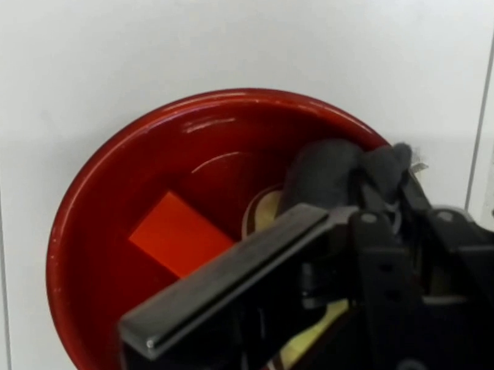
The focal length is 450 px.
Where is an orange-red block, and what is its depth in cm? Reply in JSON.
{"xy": [182, 233], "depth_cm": 21.3}
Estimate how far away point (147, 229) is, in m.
0.21
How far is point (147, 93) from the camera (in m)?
0.22
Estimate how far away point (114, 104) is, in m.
0.22
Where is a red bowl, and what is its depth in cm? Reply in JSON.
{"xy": [93, 226], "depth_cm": 19.8}
